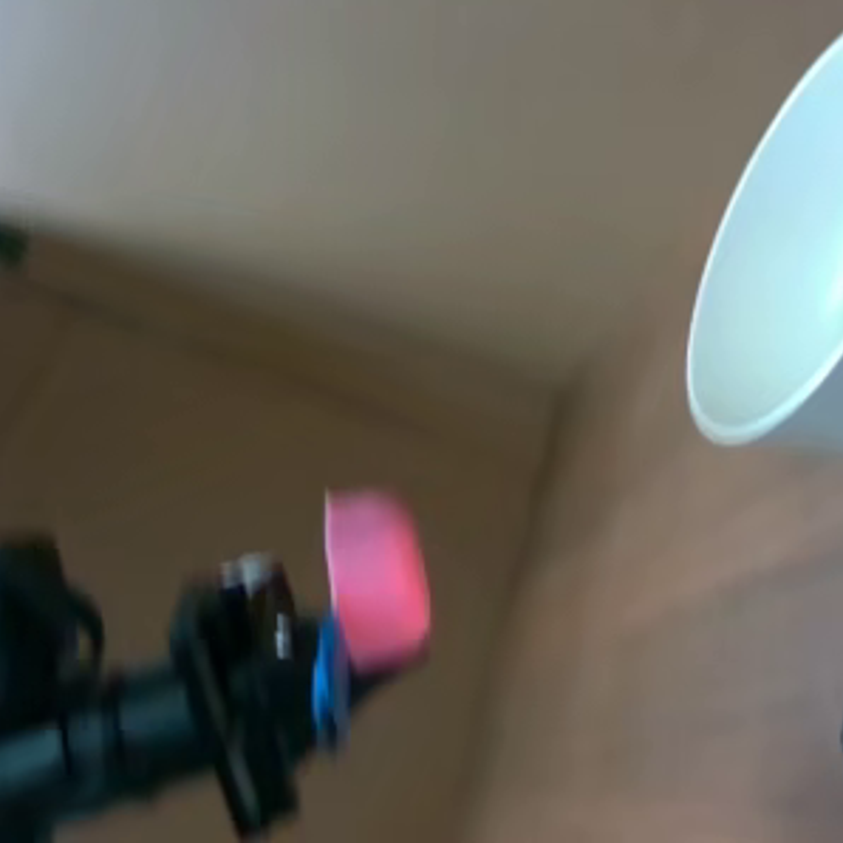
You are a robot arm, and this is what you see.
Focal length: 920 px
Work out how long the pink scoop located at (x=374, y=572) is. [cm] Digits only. 7.4
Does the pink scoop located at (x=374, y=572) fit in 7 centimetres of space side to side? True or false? true
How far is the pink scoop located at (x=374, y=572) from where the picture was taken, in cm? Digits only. 37.7
